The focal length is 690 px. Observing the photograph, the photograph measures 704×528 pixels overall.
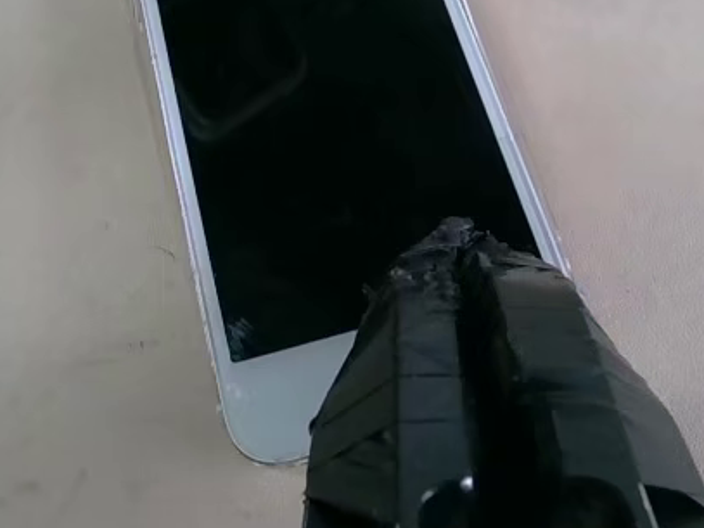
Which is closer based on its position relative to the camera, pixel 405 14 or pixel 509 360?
pixel 509 360

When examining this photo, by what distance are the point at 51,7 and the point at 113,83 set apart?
0.068 ft

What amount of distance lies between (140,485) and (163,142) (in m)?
0.056

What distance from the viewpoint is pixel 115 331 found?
0.115 meters

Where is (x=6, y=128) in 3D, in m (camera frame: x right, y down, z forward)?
(-0.062, -0.024, 0.124)

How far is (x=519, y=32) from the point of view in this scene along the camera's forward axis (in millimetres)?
124

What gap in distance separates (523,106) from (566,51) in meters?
0.014

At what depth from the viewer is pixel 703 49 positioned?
0.121m

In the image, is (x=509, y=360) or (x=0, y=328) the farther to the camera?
(x=0, y=328)

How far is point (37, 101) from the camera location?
12.4 cm

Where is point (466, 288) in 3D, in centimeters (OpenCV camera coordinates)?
(1.3, 0.3, 7.9)

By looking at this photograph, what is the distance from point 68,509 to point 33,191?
5.3 cm

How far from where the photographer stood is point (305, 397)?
10.4 cm

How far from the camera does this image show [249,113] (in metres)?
0.114

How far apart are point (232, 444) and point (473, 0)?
0.292 feet

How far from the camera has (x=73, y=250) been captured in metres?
0.118

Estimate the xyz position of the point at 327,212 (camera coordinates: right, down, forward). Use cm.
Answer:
(-0.4, -0.8, 11.0)

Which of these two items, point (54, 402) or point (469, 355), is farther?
point (54, 402)

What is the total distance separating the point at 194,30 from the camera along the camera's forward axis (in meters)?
0.118

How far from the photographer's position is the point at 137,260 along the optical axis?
0.386ft

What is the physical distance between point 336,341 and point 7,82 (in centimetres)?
7.8
